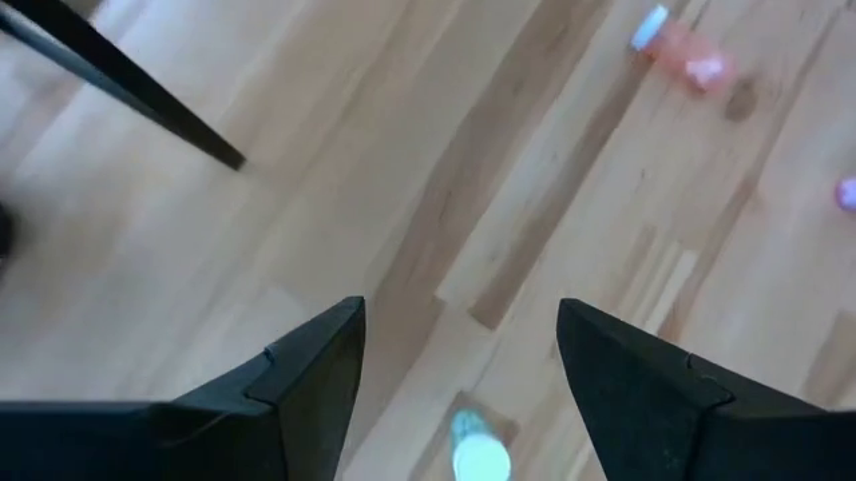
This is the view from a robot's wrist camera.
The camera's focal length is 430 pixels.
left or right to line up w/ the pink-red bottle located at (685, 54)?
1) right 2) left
1
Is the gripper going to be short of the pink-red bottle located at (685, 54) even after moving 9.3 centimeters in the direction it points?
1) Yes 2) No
1
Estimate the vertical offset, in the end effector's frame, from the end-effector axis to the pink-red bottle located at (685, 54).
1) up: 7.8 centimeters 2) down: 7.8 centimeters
1
